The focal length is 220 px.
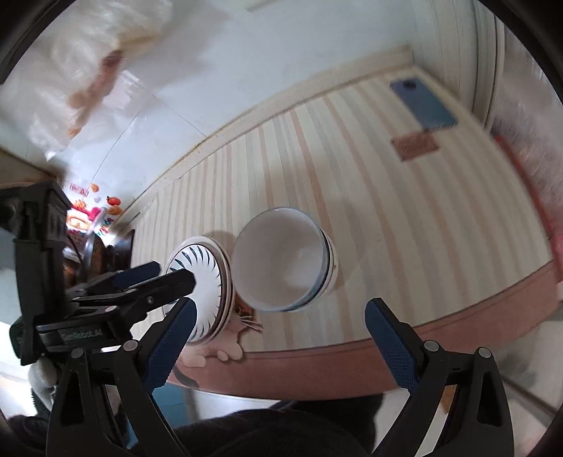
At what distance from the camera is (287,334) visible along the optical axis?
11.82 inches

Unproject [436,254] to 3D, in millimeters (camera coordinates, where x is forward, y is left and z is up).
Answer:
(231, -205, -21)

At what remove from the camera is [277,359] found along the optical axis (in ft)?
0.97

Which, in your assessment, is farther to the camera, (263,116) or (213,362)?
(263,116)

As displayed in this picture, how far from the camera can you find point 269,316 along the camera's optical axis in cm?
32.5

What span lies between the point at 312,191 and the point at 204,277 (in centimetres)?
24.6

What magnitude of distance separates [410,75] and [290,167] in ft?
1.21

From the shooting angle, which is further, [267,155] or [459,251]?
[267,155]

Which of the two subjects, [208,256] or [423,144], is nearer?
[423,144]

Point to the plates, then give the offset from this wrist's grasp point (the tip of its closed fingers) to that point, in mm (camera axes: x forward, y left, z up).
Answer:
(206, 282), offset (243, 134, -43)

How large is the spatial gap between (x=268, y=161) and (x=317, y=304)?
29.4 cm

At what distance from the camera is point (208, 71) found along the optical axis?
33.4cm

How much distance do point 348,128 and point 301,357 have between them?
0.40m

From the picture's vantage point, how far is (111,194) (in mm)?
600

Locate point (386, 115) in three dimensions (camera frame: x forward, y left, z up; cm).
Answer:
(32.3, -19.7, 22.9)

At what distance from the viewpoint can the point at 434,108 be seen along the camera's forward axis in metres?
0.27

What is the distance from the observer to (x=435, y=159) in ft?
0.85

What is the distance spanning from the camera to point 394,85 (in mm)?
328
